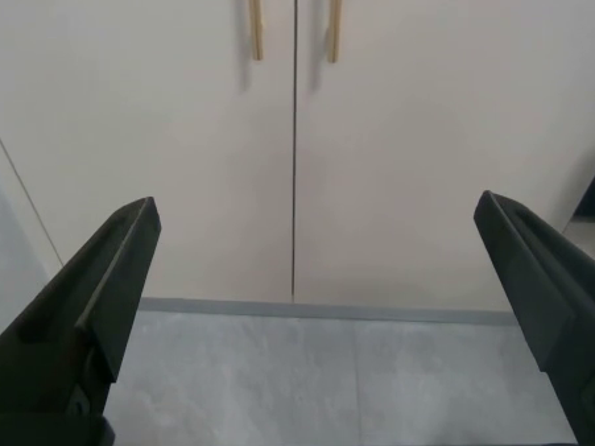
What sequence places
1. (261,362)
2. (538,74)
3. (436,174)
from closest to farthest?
(538,74) → (436,174) → (261,362)

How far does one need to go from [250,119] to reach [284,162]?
2.84 inches

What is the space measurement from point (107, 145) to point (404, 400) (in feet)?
1.985

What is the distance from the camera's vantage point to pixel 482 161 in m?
0.533

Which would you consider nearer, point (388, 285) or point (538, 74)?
point (538, 74)

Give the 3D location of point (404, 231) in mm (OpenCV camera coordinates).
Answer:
(152, 13, 616)

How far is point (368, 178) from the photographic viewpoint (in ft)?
1.827

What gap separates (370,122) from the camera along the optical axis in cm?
50.2

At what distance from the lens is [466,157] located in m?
0.529

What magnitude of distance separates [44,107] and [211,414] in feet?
1.715

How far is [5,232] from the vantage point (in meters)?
0.601

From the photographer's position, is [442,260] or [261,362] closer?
[442,260]

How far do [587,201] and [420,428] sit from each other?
42.1 cm

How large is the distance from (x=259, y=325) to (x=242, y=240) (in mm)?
252

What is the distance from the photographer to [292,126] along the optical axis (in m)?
0.510

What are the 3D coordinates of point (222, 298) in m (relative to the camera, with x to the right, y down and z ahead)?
(-0.130, 0.130, 0.728)

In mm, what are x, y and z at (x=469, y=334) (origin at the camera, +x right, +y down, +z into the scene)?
(323, 211, 808)

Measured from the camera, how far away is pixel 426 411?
704mm

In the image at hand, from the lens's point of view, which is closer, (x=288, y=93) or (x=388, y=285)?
(x=288, y=93)

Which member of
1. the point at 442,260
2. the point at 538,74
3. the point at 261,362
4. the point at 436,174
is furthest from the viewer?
the point at 261,362

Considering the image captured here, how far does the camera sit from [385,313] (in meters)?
0.818

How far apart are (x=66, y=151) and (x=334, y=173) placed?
34.6 centimetres

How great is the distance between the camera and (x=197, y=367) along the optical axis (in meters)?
0.756
